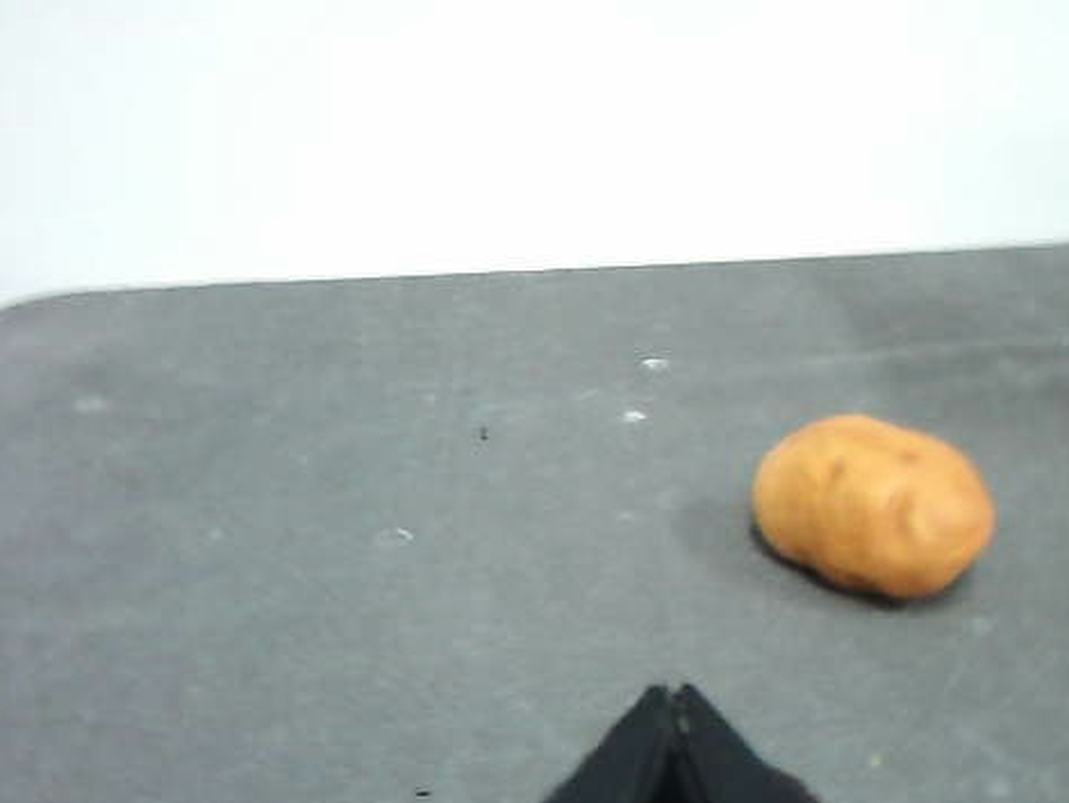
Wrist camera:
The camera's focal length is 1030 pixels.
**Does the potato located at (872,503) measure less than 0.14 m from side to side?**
yes

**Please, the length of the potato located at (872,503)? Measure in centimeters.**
Around 8.9 cm, longest side.

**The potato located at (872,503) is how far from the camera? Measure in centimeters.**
Looks like 34.7 cm.

